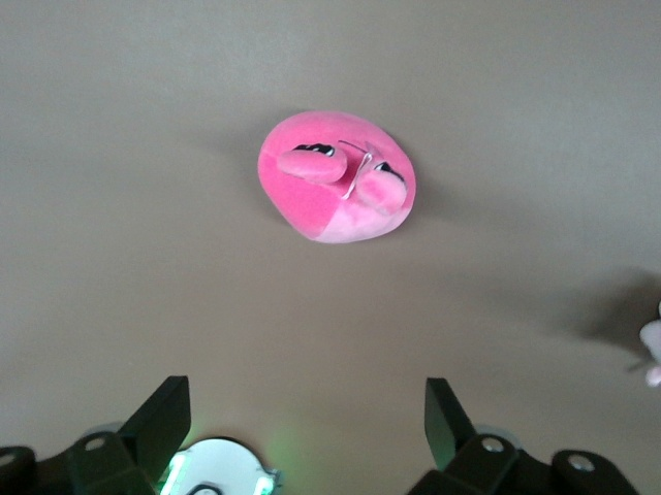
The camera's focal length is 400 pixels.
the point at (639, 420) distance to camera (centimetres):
61
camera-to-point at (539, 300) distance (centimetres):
57
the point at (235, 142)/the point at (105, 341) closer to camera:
point at (235, 142)
